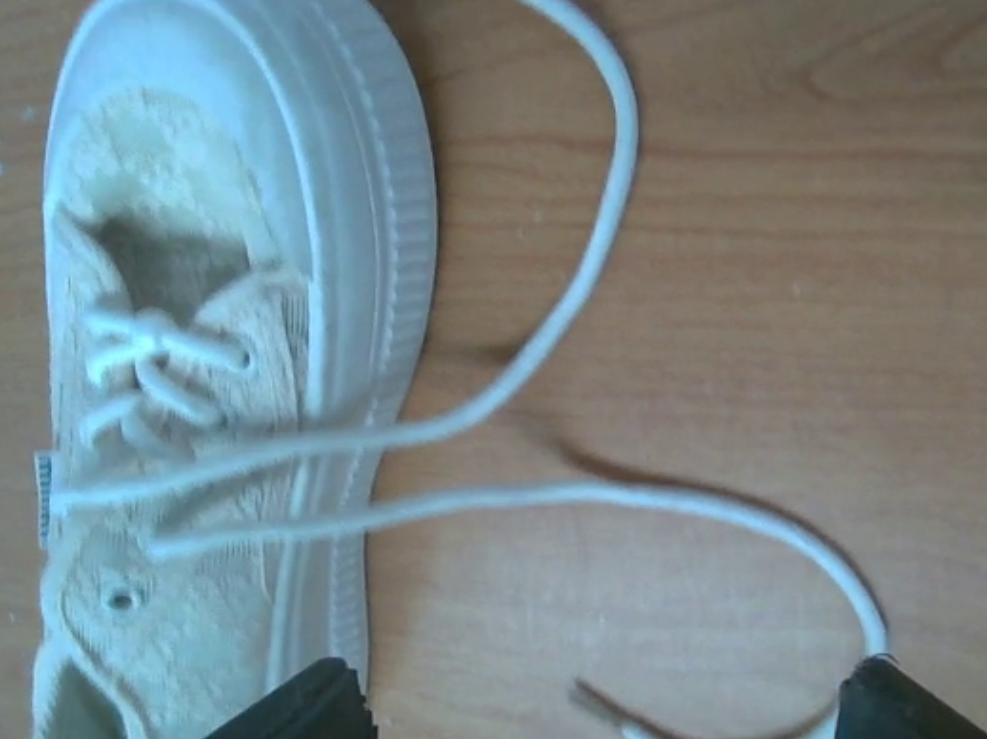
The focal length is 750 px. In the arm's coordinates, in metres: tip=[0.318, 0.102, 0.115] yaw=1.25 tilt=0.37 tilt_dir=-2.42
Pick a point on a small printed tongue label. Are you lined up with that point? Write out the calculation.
Small printed tongue label: at (46, 473)
Spot straight below the gripper: (735, 464)
Offset right in the image ~ -0.169 m
Offset up in the image ~ -0.003 m
Image right, in the arm's axes = (cos(yaw), sin(yaw)) = (cos(1.25), sin(1.25)) = (0.315, 0.949)
Image up, in the arm's axes = (-sin(yaw), cos(yaw)) = (-0.949, 0.315)
Move = offset right * image right + offset up * image up = -0.169 * (0.315, 0.949) + (-0.003) * (-0.949, 0.315) = (-0.050, -0.161) m
Goal = tip + move = (0.318, 0.102) + (-0.050, -0.161) = (0.268, -0.059) m
Length of the move = sqrt((-0.050)**2 + (-0.161)**2) = 0.169 m
Lined up (within 0.02 m)? 0.169 >= 0.02, so no
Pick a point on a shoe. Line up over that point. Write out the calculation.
Shoe: at (241, 223)
Spot straight below the gripper: (735, 464)
Offset right in the image ~ -0.108 m
Offset up in the image ~ 0.059 m
Image right, in the arm's axes = (cos(yaw), sin(yaw)) = (cos(1.25), sin(1.25)) = (0.315, 0.949)
Image up, in the arm's axes = (-sin(yaw), cos(yaw)) = (-0.949, 0.315)
Move = offset right * image right + offset up * image up = -0.108 * (0.315, 0.949) + 0.059 * (-0.949, 0.315) = (-0.090, -0.084) m
Goal = tip + move = (0.318, 0.102) + (-0.090, -0.084) = (0.228, 0.018) m
Length of the move = sqrt((-0.090)**2 + (-0.084)**2) = 0.123 m
Already lined up (within 0.02 m)? 0.123 >= 0.02, so no
